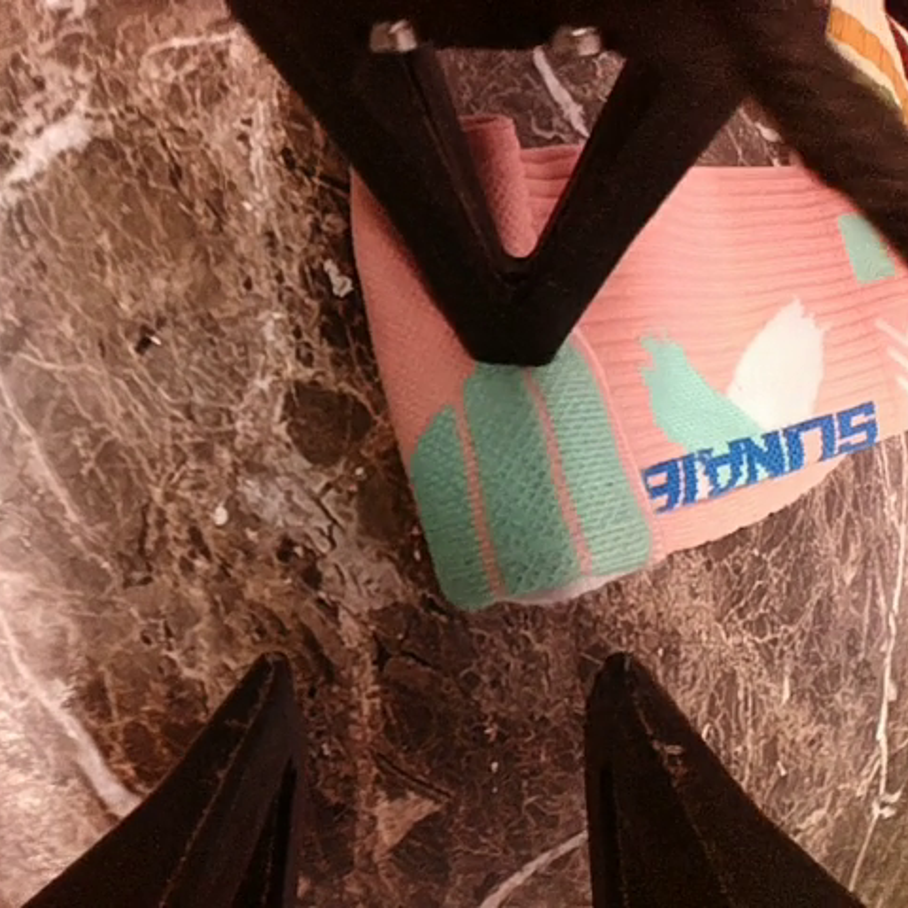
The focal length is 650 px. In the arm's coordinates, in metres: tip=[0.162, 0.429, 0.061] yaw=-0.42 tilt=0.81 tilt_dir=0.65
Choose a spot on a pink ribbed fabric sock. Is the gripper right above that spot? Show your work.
Pink ribbed fabric sock: at (755, 341)
Going straight down, the gripper lands at: (340, 628)
Error right in the picture ≈ 0.096 m
Error up in the picture ≈ 0.064 m
Picture right, in the arm's axes = (cos(yaw), sin(yaw)) = (cos(-0.42), sin(-0.42)) = (0.913, -0.408)
Picture up, in the arm's axes = (-sin(yaw), cos(yaw)) = (0.408, 0.913)
Move = error right · picture right + error up · picture up = 0.096 · (0.913, -0.408) + 0.064 · (0.408, 0.913) = (0.114, 0.019) m
Target = tip + move = (0.162, 0.429) + (0.114, 0.019) = (0.276, 0.448) m
Length of the move = √(0.114² + 0.019²) = 0.116 m
Lined up (within 0.02 m)? 0.116 ≥ 0.02, so no
